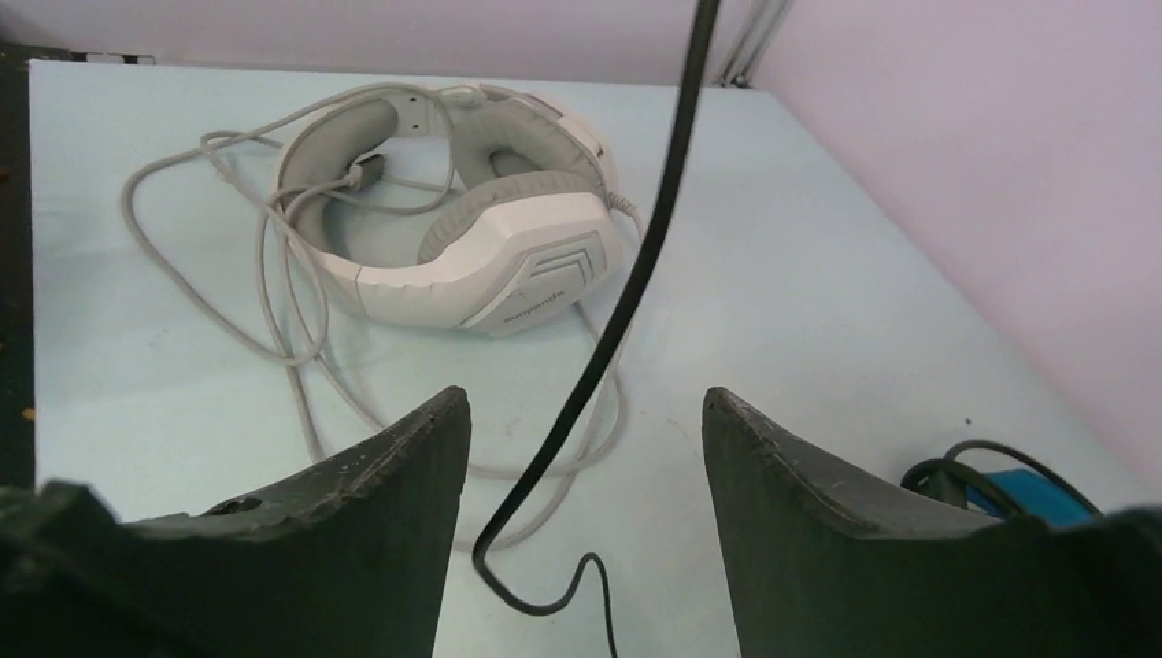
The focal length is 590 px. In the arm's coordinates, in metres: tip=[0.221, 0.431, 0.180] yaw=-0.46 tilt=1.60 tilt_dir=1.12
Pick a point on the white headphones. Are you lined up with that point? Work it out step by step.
White headphones: pixel (522, 246)
Going straight down, the gripper lands at: (473, 599)
Error right in the picture ≈ -0.008 m, ignoring height (the point only appears right of the landing spot because of the viewpoint)
Error up in the picture ≈ 0.144 m
Picture right, in the arm's axes = (cos(yaw), sin(yaw)) = (cos(-0.46), sin(-0.46)) = (0.896, -0.444)
Picture up, in the arm's axes = (-sin(yaw), cos(yaw)) = (0.444, 0.896)
Move = error right · picture right + error up · picture up = -0.008 · (0.896, -0.444) + 0.144 · (0.444, 0.896) = (0.057, 0.133) m
New position = tip + move = (0.221, 0.431) + (0.057, 0.133) = (0.278, 0.564) m
Distance to move = √(0.057² + 0.133²) = 0.145 m
Lined up (within 0.02 m)? 0.145 ≥ 0.02, so no
